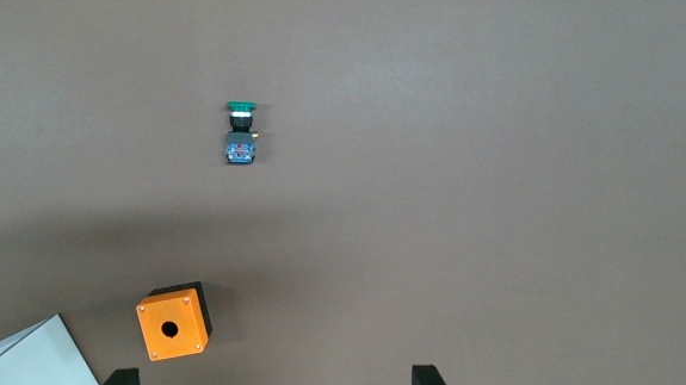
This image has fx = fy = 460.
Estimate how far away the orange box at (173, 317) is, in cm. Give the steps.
Real size ≈ 9.2 cm
Endpoints: (166, 288), (182, 355)
Apparent size = √((182 − 166)² + (355 − 288)²) = 69 px
Depth = focal length × real size ÷ apparent size = 460 × 9.2 ÷ 69 = 61.3 cm
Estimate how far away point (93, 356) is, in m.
0.669
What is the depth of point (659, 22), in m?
0.586
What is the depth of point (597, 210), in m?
0.627
